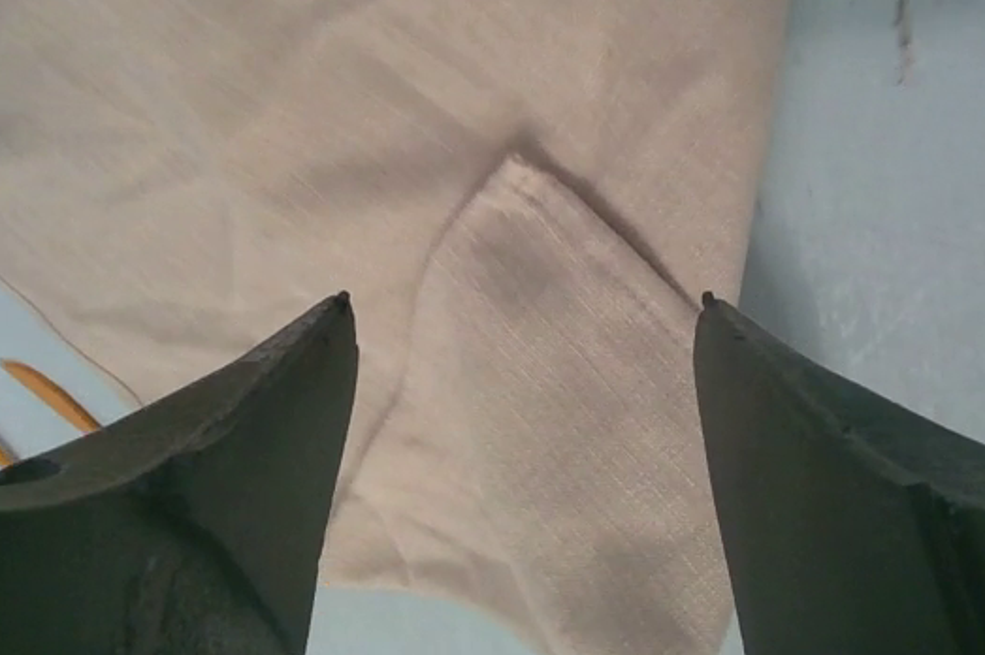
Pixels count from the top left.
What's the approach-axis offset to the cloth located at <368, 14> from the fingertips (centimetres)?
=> 11.1 centimetres.
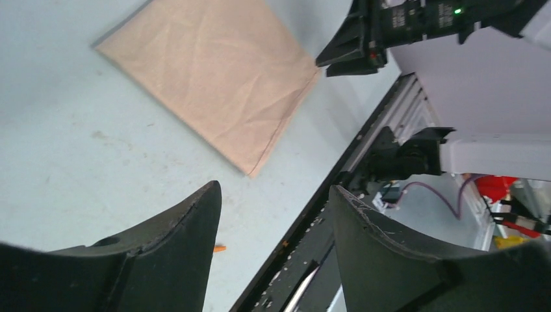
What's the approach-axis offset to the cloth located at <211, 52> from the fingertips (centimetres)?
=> 28.0 centimetres.
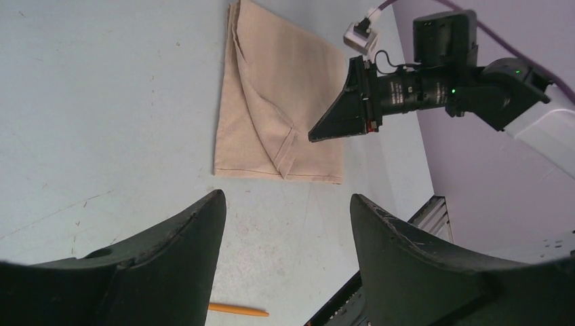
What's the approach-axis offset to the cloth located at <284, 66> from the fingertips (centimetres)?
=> 34.2 centimetres.
